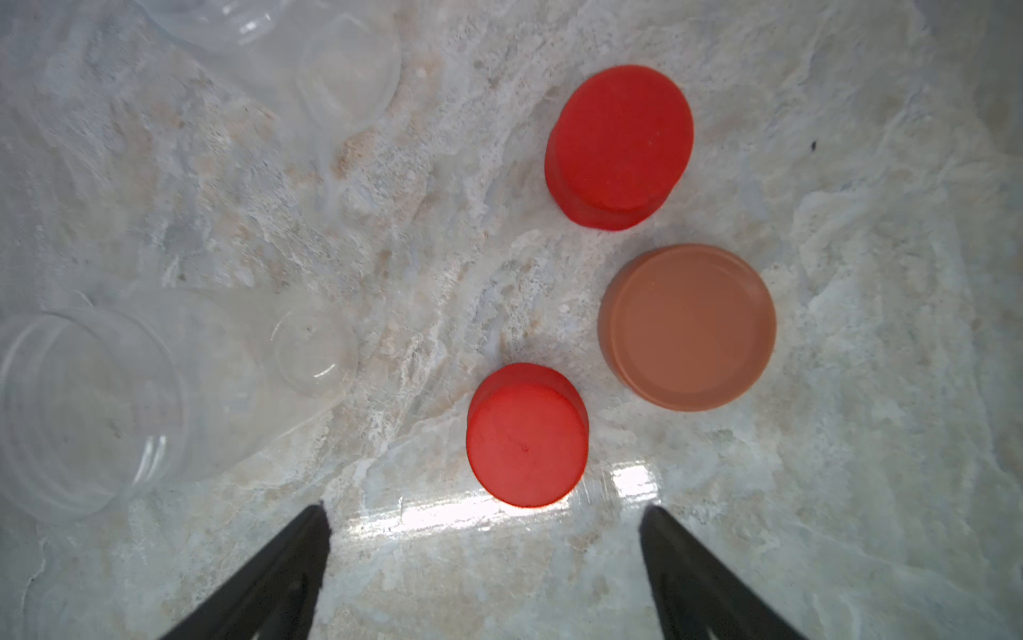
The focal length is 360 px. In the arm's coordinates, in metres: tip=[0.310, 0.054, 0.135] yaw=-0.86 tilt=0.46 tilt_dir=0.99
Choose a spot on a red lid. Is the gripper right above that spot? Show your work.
Red lid: at (526, 438)
Going straight down, the gripper lands at: (514, 424)
Offset right in the picture ≈ 0.006 m
Offset up in the picture ≈ -0.007 m
Picture right, in the arm's axes = (cos(yaw), sin(yaw)) = (cos(-0.86), sin(-0.86)) = (0.652, -0.758)
Picture up, in the arm's axes = (-sin(yaw), cos(yaw)) = (0.758, 0.652)
Move = offset right × picture right + offset up × picture up = 0.006 × (0.652, -0.758) + (-0.007) × (0.758, 0.652) = (-0.001, -0.009) m
Target = tip + move = (0.310, 0.054) + (-0.001, -0.009) = (0.309, 0.045) m
Length of the move = √((-0.001)² + (-0.009)²) = 0.009 m
Lined up (within 0.02 m)? 0.009 < 0.02, so yes
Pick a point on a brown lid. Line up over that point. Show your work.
Brown lid: at (685, 327)
Going straight down, the gripper lands at: (514, 424)
Offset right in the picture ≈ 0.087 m
Offset up in the picture ≈ 0.045 m
Picture right, in the arm's axes = (cos(yaw), sin(yaw)) = (cos(-0.86), sin(-0.86)) = (0.652, -0.758)
Picture up, in the arm's axes = (-sin(yaw), cos(yaw)) = (0.758, 0.652)
Move = offset right × picture right + offset up × picture up = 0.087 × (0.652, -0.758) + 0.045 × (0.758, 0.652) = (0.091, -0.037) m
Target = tip + move = (0.310, 0.054) + (0.091, -0.037) = (0.401, 0.017) m
Length of the move = √(0.091² + (-0.037)²) = 0.098 m
Lined up already (within 0.02 m)? 0.098 ≥ 0.02, so no
